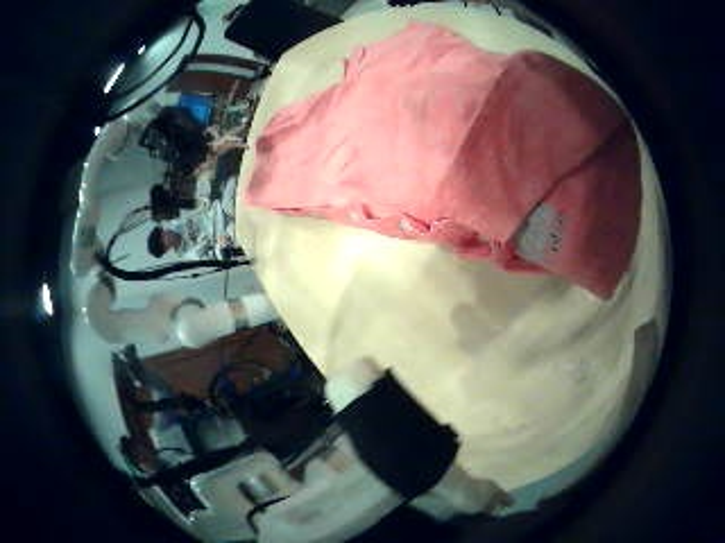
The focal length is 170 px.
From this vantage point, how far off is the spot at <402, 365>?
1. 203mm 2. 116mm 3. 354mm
1.
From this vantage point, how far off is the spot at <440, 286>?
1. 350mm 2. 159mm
2.
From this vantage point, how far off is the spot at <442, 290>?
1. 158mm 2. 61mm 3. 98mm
1.
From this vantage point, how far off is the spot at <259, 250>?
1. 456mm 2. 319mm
1.
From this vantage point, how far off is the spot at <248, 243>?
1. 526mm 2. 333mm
1.
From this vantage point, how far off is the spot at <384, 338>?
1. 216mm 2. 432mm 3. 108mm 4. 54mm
1.
